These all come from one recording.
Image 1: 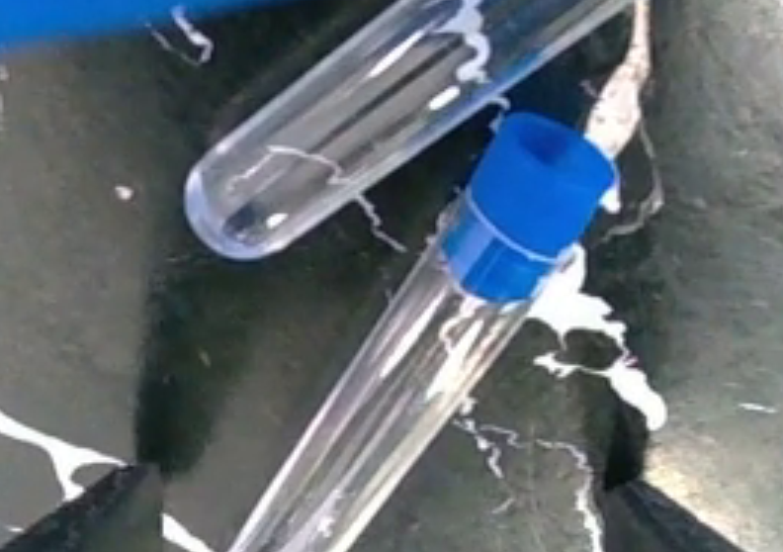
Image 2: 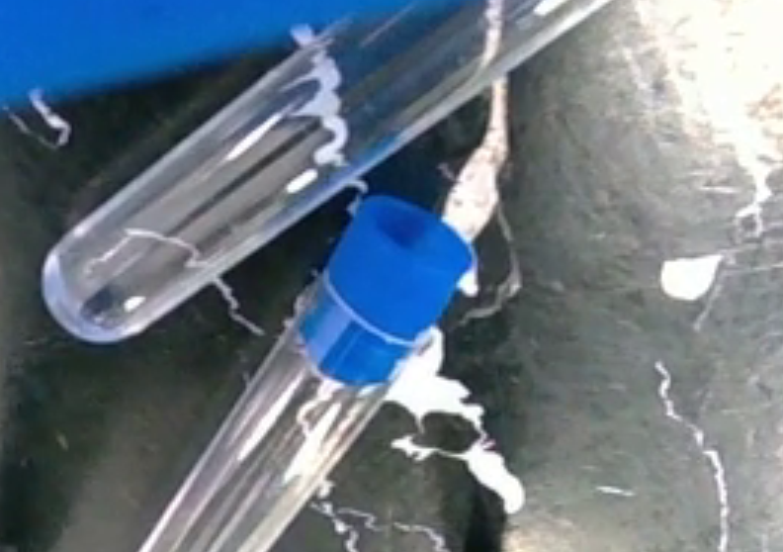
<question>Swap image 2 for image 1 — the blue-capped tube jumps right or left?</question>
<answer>right</answer>
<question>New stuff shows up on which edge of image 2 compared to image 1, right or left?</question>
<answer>right</answer>
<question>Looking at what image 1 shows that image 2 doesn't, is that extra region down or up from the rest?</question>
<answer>down</answer>
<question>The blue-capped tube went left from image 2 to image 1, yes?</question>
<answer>no</answer>
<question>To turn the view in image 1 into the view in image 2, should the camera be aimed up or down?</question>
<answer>up</answer>
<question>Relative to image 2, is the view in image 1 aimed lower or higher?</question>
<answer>lower</answer>
